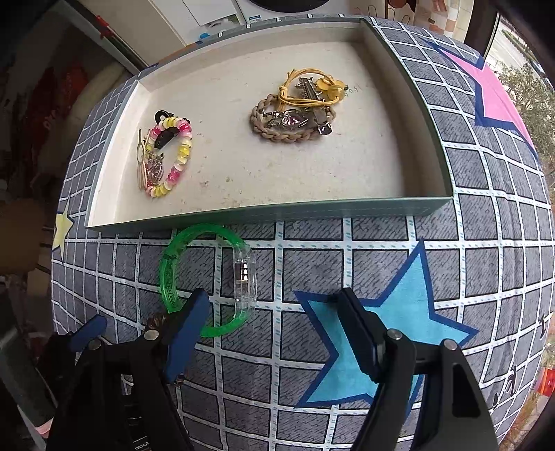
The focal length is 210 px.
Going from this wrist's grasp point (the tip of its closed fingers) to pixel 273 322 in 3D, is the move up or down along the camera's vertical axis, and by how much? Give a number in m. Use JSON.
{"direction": "down", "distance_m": 0.018}

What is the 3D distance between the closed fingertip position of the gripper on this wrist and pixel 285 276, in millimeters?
14

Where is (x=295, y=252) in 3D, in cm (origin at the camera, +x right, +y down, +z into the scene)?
(1.5, 1.0, 13.3)

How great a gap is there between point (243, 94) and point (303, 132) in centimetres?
8.1

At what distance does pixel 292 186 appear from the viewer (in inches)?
5.39

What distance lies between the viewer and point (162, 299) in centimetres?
15.3

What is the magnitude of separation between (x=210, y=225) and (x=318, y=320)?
91 millimetres

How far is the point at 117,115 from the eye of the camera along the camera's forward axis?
0.18 metres

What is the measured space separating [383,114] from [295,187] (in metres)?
0.09

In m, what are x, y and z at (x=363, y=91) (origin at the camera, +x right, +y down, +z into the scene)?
(0.076, -0.120, 0.134)

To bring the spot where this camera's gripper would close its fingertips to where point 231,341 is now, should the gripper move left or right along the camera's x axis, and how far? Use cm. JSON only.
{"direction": "left", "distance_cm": 2.9}

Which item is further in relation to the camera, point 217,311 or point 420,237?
point 217,311

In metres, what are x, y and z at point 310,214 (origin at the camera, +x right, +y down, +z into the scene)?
(0.022, -0.013, 0.116)

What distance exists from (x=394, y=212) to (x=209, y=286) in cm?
13.0

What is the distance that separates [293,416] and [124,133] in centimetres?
32.9

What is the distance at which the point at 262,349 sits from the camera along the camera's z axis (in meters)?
0.13

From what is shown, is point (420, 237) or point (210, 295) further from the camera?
point (210, 295)

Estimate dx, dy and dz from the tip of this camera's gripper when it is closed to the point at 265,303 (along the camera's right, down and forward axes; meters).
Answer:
(-0.005, 0.006, 0.003)

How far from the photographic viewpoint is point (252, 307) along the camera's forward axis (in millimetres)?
128

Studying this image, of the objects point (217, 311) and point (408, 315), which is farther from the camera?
point (217, 311)

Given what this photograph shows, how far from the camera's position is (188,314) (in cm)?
8.8

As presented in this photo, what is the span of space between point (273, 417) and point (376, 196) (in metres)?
0.17

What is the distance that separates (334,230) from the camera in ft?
0.42

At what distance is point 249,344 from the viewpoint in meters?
0.13

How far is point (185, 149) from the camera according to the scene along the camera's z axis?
145 mm
